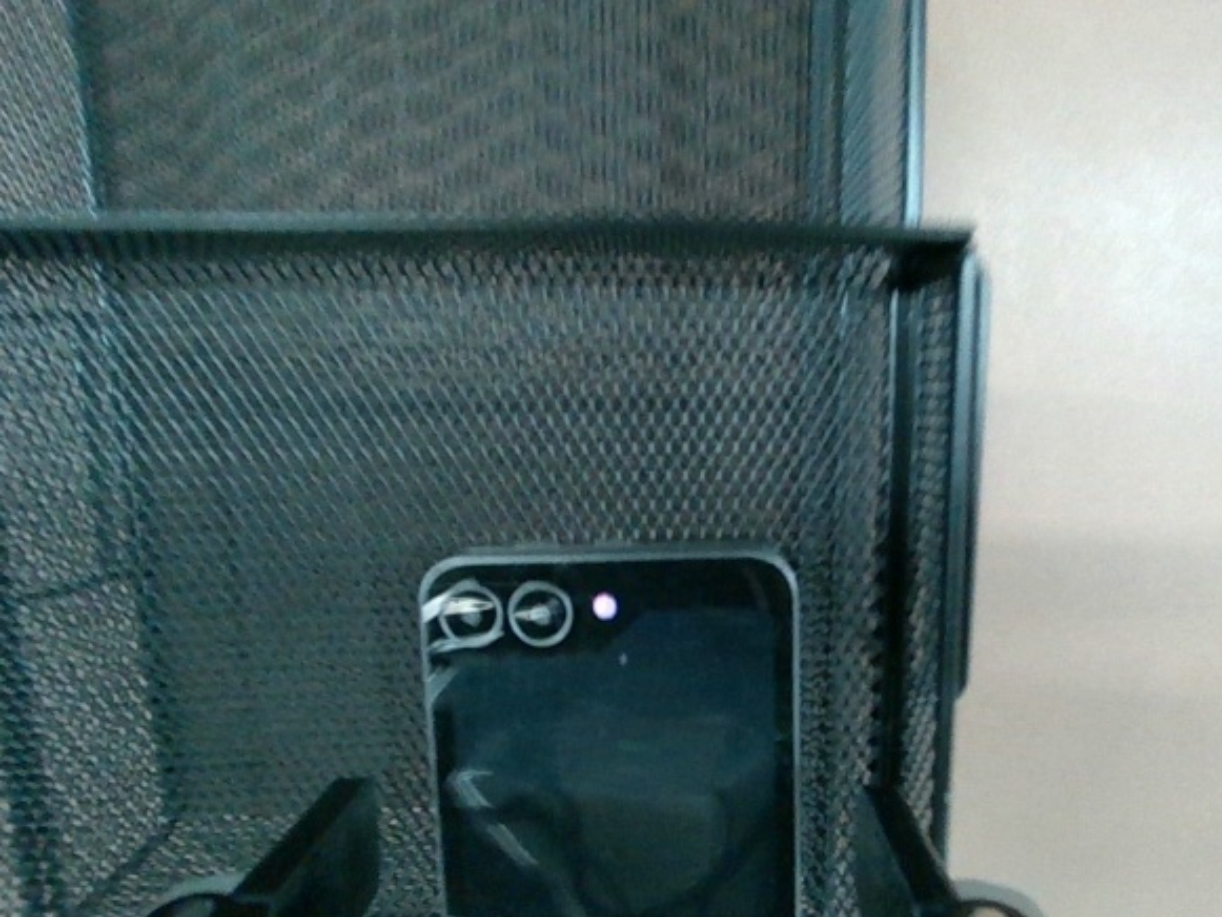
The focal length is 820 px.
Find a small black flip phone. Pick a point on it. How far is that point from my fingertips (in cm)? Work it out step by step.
Where the fingertips would meet: pixel (624, 804), depth ≈ 16.4 cm
Small black flip phone: pixel (613, 745), depth ≈ 15.7 cm
Forward = object depth - fingertip depth = 15.7 - 16.4 = -0.7 cm
Right of the fingertips ≈ -0.2 cm
Down from the fingertips ≈ -1.4 cm
Total distance = √(forward² + right² + down²) = √((-0.7)² + (-0.2)² + (-1.4)²) = 1.6 cm
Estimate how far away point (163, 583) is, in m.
0.29
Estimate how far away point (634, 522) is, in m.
0.29
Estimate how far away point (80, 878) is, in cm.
26.1
